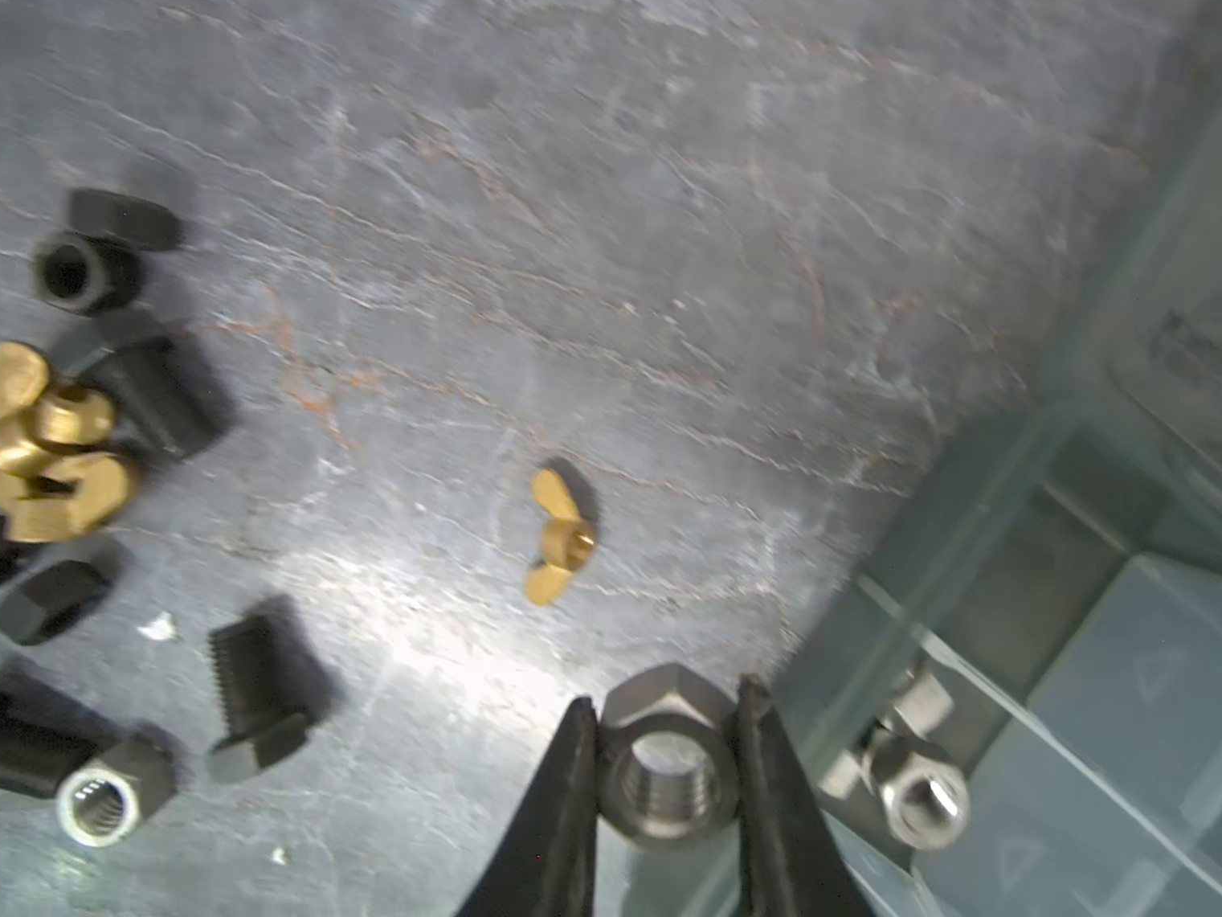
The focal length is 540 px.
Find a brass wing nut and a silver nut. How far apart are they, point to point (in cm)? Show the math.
Brass wing nut: pixel (566, 543), depth ≈ 16.6 cm
Silver nut: pixel (116, 791), depth ≈ 17.4 cm
Difference in the image plane ≈ 16.4 cm
Depth difference = 17.4 − 16.6 = 0.8 cm
Straight-line distance = √(difference in the image plane² + depth difference²) = √(16.4² + 0.8²) = 16.4 cm
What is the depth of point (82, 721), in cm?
17.7
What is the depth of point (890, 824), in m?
0.156
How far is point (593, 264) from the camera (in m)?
0.173
